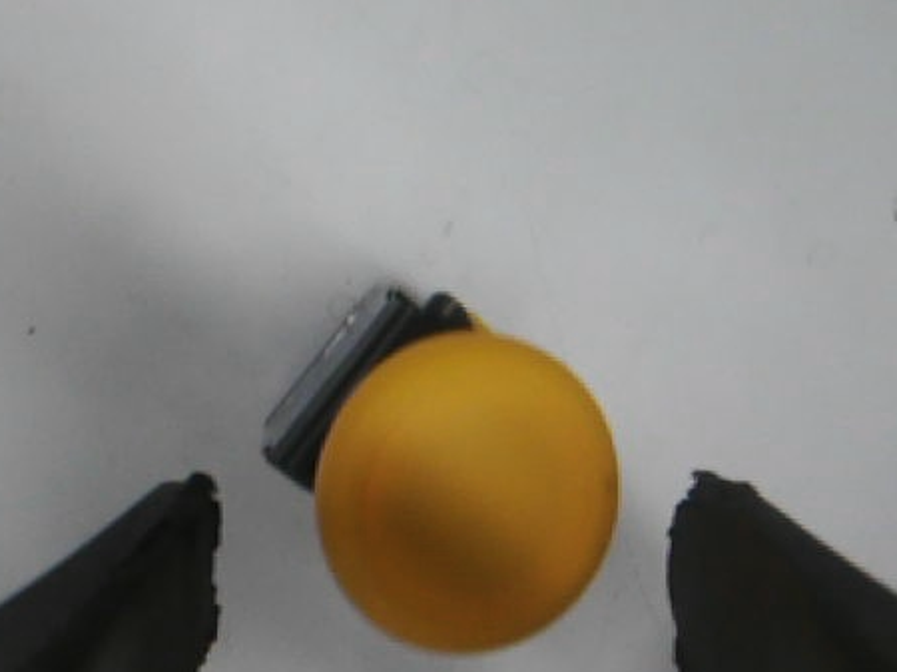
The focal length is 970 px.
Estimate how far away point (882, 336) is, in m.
0.222
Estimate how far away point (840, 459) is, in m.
0.221
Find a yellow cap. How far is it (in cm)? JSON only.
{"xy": [465, 485], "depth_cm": 11.9}
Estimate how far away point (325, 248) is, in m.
0.190
